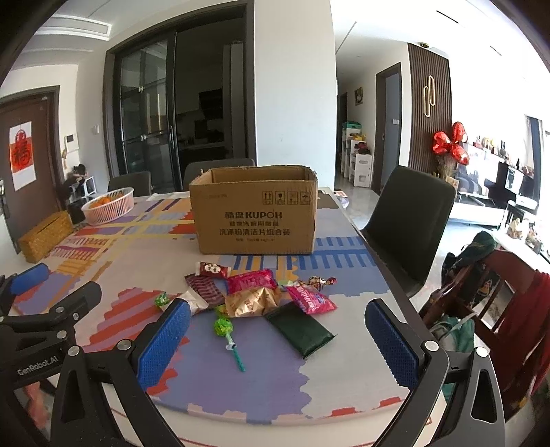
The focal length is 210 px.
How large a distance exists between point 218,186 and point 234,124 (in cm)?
152.2

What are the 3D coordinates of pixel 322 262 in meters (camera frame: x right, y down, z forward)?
(0.086, 0.049, 0.400)

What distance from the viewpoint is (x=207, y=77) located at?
6.398 feet

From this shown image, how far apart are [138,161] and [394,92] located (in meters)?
3.643

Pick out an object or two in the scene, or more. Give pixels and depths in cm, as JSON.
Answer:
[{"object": "green lollipop", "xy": [223, 327], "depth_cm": 24.6}, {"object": "pink packet", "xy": [311, 299], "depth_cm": 27.1}, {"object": "open cardboard box", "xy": [254, 220], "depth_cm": 38.5}, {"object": "dark green packet", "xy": [299, 330], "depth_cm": 25.2}]

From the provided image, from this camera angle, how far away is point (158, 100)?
4.536 ft

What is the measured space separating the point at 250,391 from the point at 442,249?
7.666 ft

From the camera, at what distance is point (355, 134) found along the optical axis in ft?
12.069

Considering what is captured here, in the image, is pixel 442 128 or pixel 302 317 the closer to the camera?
pixel 302 317

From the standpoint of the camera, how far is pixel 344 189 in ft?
11.302

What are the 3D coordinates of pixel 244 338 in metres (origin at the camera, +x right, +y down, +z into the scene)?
(-0.044, 0.134, 0.254)

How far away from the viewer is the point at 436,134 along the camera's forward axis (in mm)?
1799

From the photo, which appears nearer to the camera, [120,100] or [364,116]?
[120,100]

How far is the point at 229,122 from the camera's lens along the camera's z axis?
1630mm

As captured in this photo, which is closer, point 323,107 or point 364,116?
point 323,107

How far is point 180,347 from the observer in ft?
0.763

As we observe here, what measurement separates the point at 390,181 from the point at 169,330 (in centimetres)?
97.0

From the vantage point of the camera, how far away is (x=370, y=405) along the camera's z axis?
158mm
